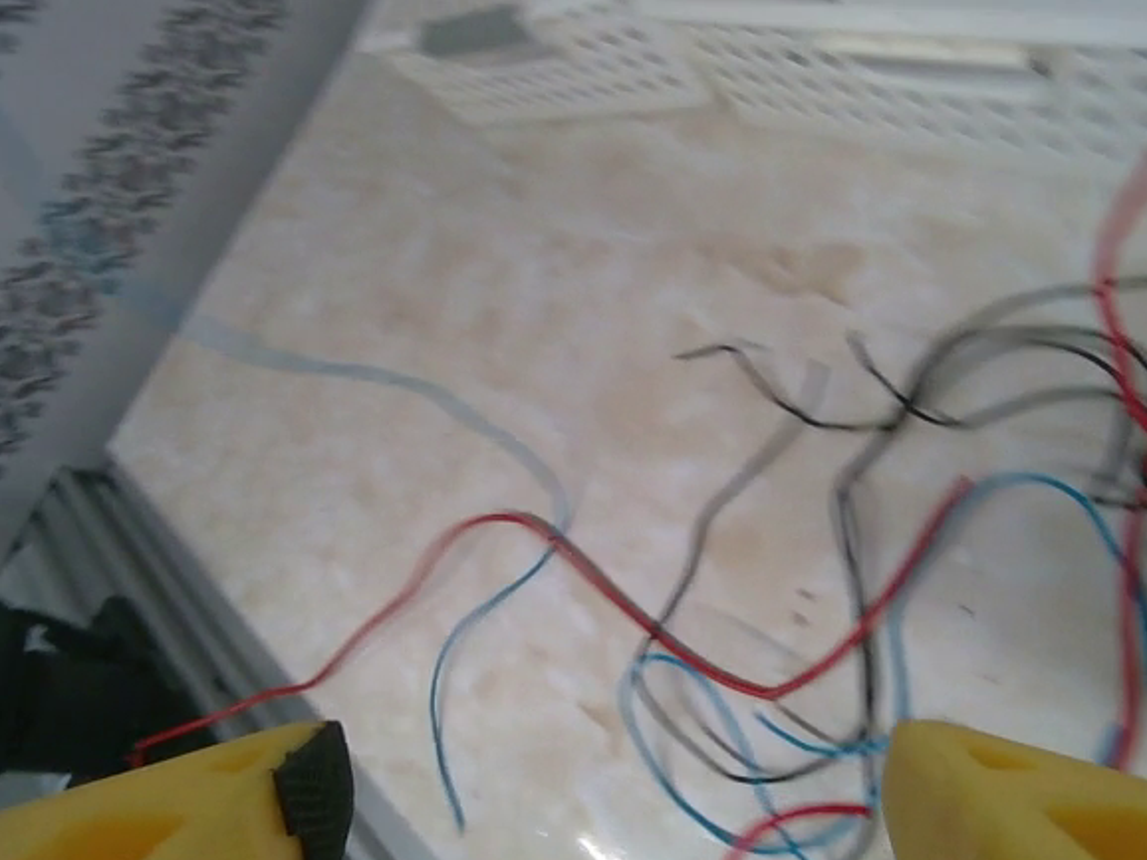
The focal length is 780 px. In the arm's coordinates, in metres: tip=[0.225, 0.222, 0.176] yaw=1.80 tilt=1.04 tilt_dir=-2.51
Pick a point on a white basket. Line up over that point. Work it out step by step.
White basket: pixel (1040, 90)
Going straight down, the gripper lands at: (940, 810)
Offset right in the image ≈ 0.074 m
Offset up in the image ≈ 0.186 m
Image right, in the arm's axes = (cos(yaw), sin(yaw)) = (cos(1.80), sin(1.80)) = (-0.227, 0.974)
Image up, in the arm's axes = (-sin(yaw), cos(yaw)) = (-0.974, -0.227)
Move = offset right * image right + offset up * image up = 0.074 * (-0.227, 0.974) + 0.186 * (-0.974, -0.227) = (-0.198, 0.030) m
New position = tip + move = (0.225, 0.222) + (-0.198, 0.030) = (0.027, 0.252) m
Length of the move = sqrt((-0.198)^2 + 0.030^2) = 0.200 m
Already lined up (within 0.02 m)? 0.200 >= 0.02, so no
